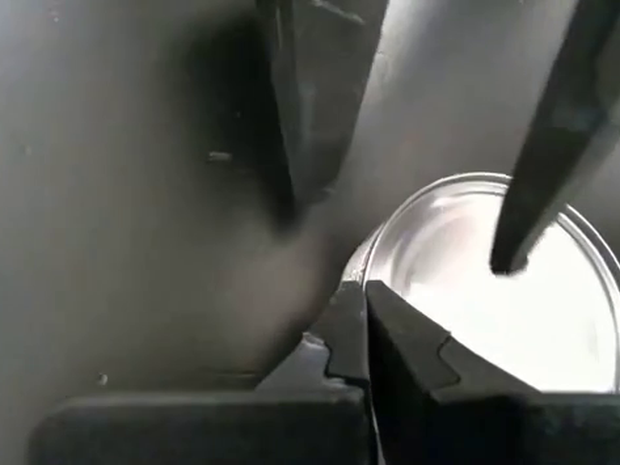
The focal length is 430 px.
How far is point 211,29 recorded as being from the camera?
6.20 inches

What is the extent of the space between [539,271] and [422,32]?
11.0cm

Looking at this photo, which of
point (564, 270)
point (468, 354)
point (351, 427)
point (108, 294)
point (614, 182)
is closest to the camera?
point (351, 427)

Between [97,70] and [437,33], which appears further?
[437,33]

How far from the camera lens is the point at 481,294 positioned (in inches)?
5.71

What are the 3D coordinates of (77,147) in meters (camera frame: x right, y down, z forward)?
(-0.073, -0.027, 0.134)

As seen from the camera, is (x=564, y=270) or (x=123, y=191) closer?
(x=123, y=191)

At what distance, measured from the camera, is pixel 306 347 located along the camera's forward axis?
7.1 centimetres

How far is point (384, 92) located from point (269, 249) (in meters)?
0.08

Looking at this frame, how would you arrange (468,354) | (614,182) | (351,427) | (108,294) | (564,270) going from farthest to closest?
1. (614,182)
2. (564,270)
3. (108,294)
4. (468,354)
5. (351,427)

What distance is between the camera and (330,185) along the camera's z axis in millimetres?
121

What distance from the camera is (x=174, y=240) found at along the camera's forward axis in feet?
0.43

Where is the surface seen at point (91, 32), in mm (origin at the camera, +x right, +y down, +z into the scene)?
(-76, -69, 147)

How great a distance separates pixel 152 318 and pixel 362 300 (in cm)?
6.6

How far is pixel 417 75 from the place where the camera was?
0.17 m

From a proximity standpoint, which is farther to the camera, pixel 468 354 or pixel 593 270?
pixel 593 270

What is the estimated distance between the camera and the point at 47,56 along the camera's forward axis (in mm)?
141

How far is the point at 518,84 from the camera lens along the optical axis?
184 millimetres

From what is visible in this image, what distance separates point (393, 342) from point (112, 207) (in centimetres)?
9.8

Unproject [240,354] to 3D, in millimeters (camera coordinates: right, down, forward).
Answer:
(-21, 36, 126)

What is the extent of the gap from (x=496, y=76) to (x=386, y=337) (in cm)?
15.3

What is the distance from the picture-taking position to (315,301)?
0.446 feet
